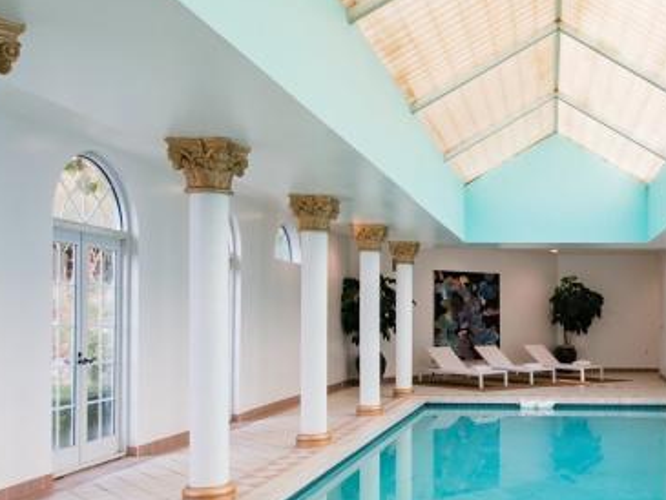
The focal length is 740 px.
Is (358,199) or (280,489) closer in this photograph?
(280,489)

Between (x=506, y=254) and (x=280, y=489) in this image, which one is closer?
(x=280, y=489)

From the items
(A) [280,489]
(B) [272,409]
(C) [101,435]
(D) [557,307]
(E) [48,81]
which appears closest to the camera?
(E) [48,81]

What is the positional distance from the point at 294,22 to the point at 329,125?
3.46 ft

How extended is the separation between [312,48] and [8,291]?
358 centimetres

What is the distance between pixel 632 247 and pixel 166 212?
10.4 metres

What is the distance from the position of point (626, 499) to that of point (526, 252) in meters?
12.3

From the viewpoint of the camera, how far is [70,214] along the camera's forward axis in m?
8.57

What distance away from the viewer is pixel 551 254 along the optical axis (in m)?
18.7

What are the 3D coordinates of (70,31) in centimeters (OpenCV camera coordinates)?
(-133, -114, 457)

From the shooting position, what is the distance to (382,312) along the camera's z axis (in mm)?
16910

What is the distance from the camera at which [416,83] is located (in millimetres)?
9593

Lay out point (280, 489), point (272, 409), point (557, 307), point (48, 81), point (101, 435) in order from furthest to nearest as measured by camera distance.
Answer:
1. point (557, 307)
2. point (272, 409)
3. point (101, 435)
4. point (280, 489)
5. point (48, 81)

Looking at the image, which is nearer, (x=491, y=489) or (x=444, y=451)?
(x=491, y=489)

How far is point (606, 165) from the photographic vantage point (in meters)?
14.4

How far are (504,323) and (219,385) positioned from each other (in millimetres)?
13138

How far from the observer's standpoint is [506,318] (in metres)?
18.8

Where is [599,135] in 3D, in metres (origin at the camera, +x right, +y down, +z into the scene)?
(5.12, -2.17, 13.55)

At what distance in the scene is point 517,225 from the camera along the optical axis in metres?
14.8

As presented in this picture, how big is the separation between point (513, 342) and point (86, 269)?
1254 cm

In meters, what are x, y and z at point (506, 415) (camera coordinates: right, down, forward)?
(3.18, 3.02, 12.83)

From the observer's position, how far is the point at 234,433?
34.9 ft

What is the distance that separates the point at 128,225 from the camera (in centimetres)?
937
